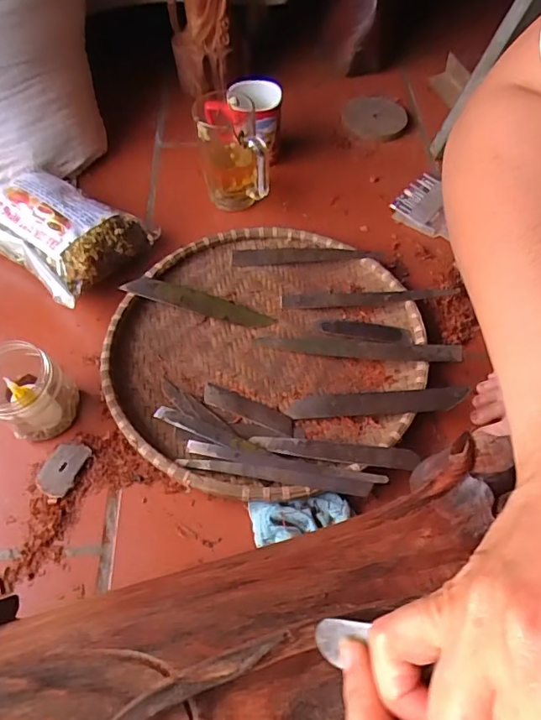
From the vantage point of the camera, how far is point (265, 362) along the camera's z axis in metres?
0.554

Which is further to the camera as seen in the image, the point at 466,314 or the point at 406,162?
the point at 406,162

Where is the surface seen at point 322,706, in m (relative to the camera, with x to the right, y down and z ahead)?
(0.021, 0.138, 0.199)

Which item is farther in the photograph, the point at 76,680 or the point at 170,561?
the point at 170,561

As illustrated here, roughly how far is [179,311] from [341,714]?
1.480ft

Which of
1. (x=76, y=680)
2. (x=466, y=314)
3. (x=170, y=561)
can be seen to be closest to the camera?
(x=76, y=680)

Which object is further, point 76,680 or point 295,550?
point 295,550

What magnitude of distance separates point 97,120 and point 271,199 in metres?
0.296

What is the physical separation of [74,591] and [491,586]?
1.316 feet

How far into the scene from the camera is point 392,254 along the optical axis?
0.631 metres

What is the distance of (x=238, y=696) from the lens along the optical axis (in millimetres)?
196

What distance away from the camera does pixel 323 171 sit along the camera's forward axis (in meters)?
0.728

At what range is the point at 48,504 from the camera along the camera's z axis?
1.558 ft

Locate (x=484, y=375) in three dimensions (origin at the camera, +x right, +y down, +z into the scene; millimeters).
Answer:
(231, 17, 540)

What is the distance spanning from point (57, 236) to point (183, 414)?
266 millimetres

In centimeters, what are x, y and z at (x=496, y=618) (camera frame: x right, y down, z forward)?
(6.2, 7.1, 13.7)

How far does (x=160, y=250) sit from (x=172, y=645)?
1.688 ft

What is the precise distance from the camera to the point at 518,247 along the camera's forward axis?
0.213m

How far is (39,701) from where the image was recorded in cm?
19.1

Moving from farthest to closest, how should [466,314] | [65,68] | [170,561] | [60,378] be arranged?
1. [65,68]
2. [466,314]
3. [60,378]
4. [170,561]

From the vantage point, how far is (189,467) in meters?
0.469

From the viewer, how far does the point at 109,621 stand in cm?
21.9

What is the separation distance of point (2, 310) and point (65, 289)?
13.8 cm
